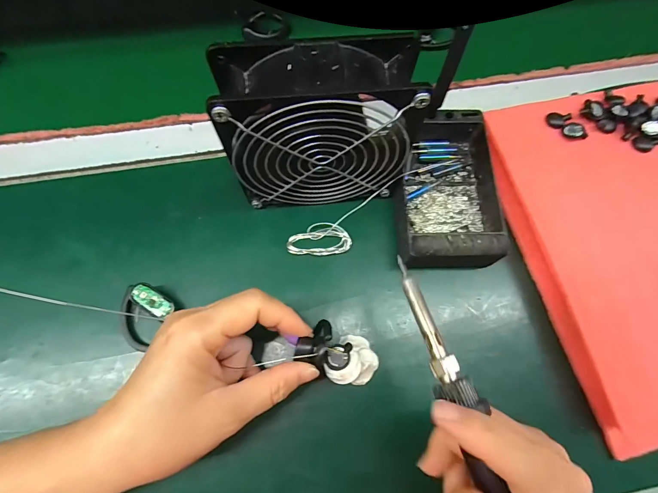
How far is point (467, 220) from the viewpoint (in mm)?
267

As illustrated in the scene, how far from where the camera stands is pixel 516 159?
269mm

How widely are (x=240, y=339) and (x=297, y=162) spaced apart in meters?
0.119

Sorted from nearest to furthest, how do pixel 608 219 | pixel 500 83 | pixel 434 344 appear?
pixel 434 344
pixel 608 219
pixel 500 83

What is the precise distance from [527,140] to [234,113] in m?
0.236

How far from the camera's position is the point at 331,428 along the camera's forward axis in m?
0.234

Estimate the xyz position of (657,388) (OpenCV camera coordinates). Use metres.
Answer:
(0.222, 0.096, 0.226)

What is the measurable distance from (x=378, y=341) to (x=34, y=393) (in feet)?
0.790

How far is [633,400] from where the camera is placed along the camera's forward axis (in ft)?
0.736

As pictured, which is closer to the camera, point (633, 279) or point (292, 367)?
point (292, 367)

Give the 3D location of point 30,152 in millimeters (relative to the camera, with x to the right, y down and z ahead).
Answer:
(-260, -82, 292)

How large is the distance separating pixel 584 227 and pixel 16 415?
0.421 metres

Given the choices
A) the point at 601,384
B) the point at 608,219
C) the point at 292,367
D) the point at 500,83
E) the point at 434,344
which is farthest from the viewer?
the point at 500,83

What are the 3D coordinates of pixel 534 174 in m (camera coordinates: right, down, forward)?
(0.163, -0.057, 0.265)

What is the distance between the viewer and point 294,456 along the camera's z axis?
0.226m

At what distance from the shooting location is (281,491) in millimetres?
218

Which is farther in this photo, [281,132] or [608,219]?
[608,219]

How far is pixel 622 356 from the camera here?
22.6 cm

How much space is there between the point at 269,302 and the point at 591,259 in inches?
9.11

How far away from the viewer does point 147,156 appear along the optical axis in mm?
290

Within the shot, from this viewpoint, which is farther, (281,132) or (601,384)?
(601,384)

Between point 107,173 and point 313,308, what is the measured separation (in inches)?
8.20

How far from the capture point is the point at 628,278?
239 millimetres
